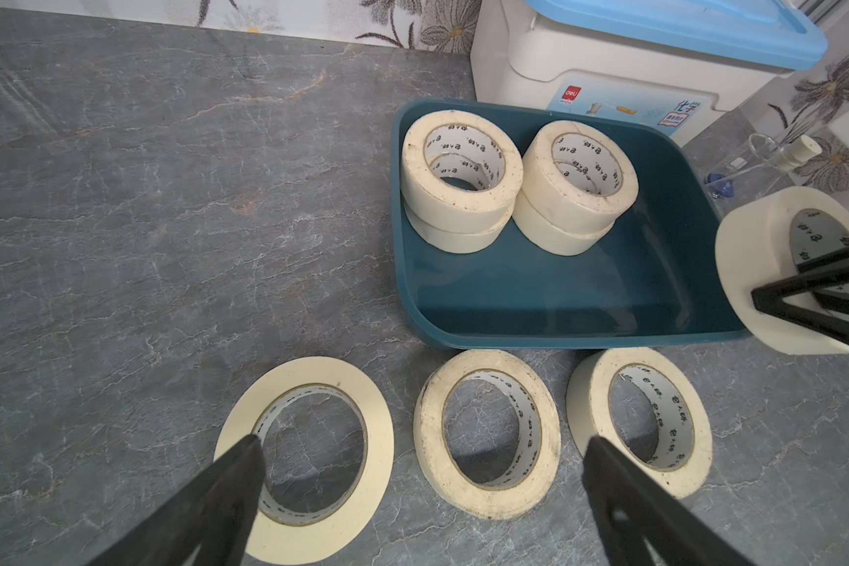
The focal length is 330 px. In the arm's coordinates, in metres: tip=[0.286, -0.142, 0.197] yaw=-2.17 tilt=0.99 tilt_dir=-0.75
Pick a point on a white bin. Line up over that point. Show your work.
White bin: at (669, 55)
Where the gripper would land: (372, 457)
Offset right in the picture ≈ 0.253 m
Offset up in the picture ≈ 0.321 m
Picture right, in the arm's axes = (cos(yaw), sin(yaw)) = (cos(-2.17), sin(-2.17)) = (-0.564, -0.826)
Picture up, in the arm's axes = (-sin(yaw), cos(yaw)) = (0.826, -0.564)
Move = offset right × picture right + offset up × picture up = 0.253 × (-0.564, -0.826) + 0.321 × (0.826, -0.564) = (0.122, -0.390) m
Goal = tip + move = (0.286, -0.142) + (0.122, -0.390) = (0.408, -0.532) m
Length of the move = √(0.122² + (-0.390)²) = 0.409 m
Lined up already (within 0.02 m)? 0.409 ≥ 0.02, so no
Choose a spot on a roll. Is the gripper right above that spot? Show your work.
Roll: at (505, 497)
Where the gripper would land: (372, 457)
Offset right in the picture ≈ 0.095 m
Offset up in the picture ≈ -0.024 m
Picture right, in the arm's axes = (cos(yaw), sin(yaw)) = (cos(-2.17), sin(-2.17)) = (-0.564, -0.826)
Picture up, in the arm's axes = (-sin(yaw), cos(yaw)) = (0.826, -0.564)
Move = offset right × picture right + offset up × picture up = 0.095 × (-0.564, -0.826) + (-0.024) × (0.826, -0.564) = (-0.073, -0.065) m
Goal = tip + move = (0.286, -0.142) + (-0.073, -0.065) = (0.213, -0.207) m
Length of the move = √((-0.073)² + (-0.065)²) = 0.098 m
Lined up (within 0.02 m)? 0.098 ≥ 0.02, so no
